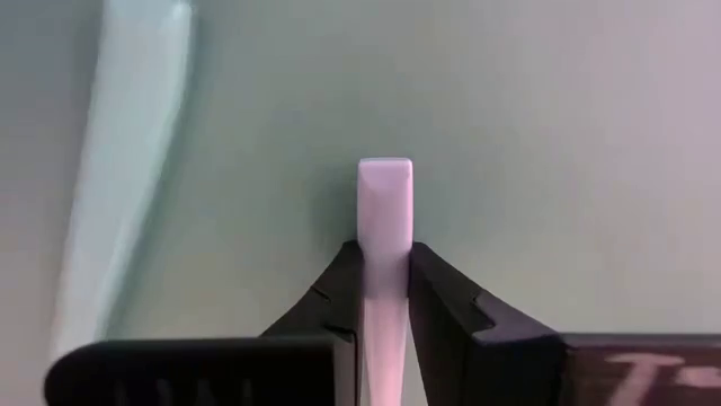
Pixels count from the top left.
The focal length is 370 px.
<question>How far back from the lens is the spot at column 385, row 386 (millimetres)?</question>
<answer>Roughly 115 millimetres.</answer>
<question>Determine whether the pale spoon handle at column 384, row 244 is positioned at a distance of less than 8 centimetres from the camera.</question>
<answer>no</answer>
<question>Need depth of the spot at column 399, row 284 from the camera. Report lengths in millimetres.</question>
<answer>Somewhere near 101 millimetres.</answer>
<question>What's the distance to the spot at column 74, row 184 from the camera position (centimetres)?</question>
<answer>10.6 centimetres.</answer>
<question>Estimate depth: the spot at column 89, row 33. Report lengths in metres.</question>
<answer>Around 0.097 metres.</answer>
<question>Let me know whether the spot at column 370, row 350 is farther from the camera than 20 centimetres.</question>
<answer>no</answer>
